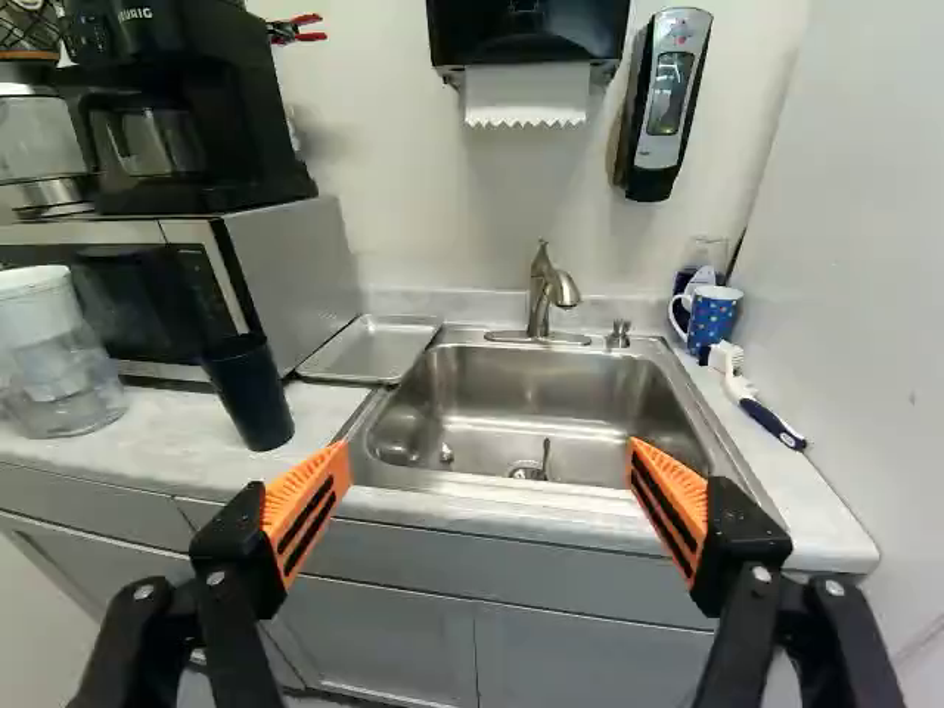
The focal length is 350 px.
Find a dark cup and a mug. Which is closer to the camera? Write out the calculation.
Dark cup: pixel (241, 368), depth ≈ 46.5 cm
Mug: pixel (713, 303), depth ≈ 70.7 cm
Compare the depths: 46.5 < 70.7
Answer: dark cup
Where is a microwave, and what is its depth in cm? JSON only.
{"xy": [168, 286], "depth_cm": 55.6}
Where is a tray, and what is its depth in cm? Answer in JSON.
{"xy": [375, 350], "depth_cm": 81.6}
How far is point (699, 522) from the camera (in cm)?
12.0
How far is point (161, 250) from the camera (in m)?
0.523
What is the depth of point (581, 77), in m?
0.543
